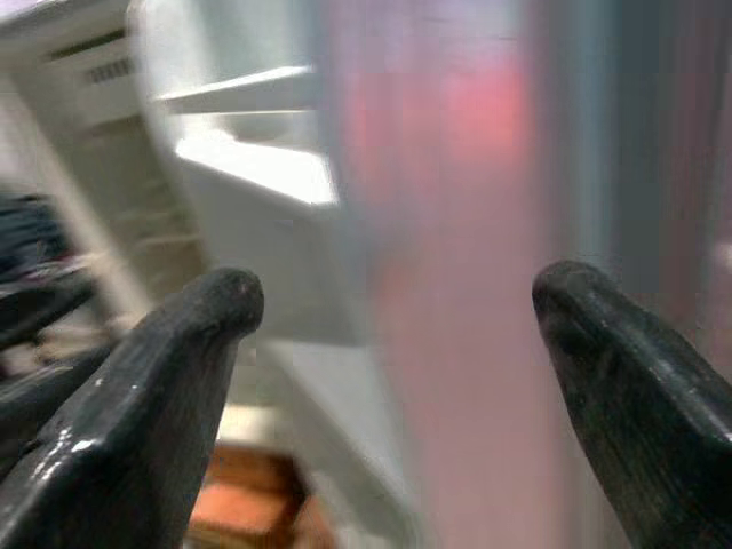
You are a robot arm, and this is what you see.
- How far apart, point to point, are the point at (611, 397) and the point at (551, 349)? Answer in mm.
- 14 millimeters
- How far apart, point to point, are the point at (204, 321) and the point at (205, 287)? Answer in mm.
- 11 millimeters
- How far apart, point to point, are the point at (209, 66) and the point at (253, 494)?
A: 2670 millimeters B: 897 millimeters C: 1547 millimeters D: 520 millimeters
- B
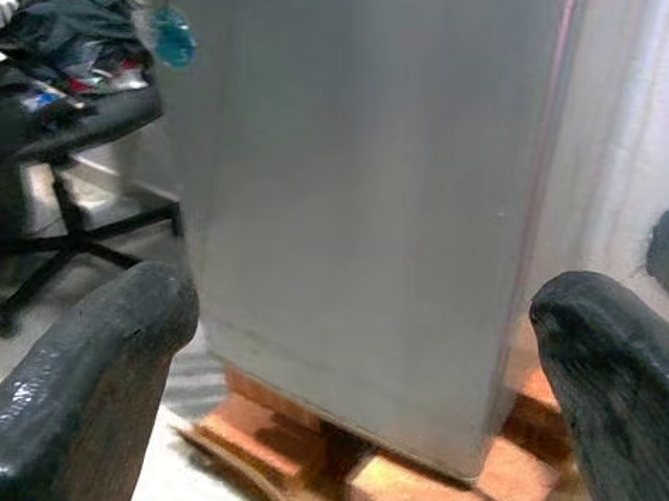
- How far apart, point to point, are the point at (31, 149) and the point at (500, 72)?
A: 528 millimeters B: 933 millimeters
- B
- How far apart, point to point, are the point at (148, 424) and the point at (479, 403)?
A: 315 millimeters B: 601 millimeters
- B
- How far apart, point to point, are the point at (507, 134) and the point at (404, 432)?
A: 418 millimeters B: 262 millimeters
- A
